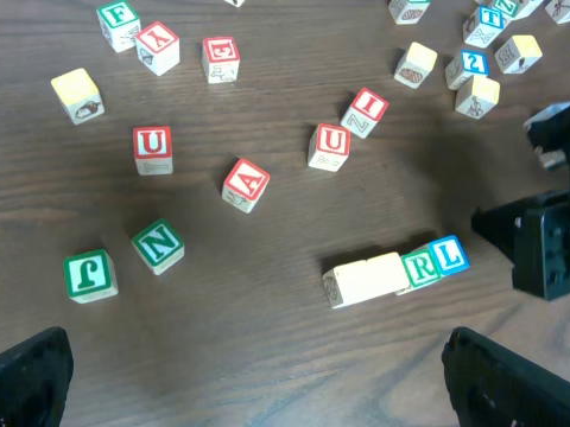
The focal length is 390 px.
> What gripper opening do I need for the yellow-topped block @ <74, 84>?
A: 0.031 metres
B: 0.205 metres
C: 0.058 metres
D: 0.109 metres
A
> how far is the green block @ <158, 242> from the yellow-topped block @ <74, 84> in real life
A: 0.234 metres
B: 0.157 metres
B
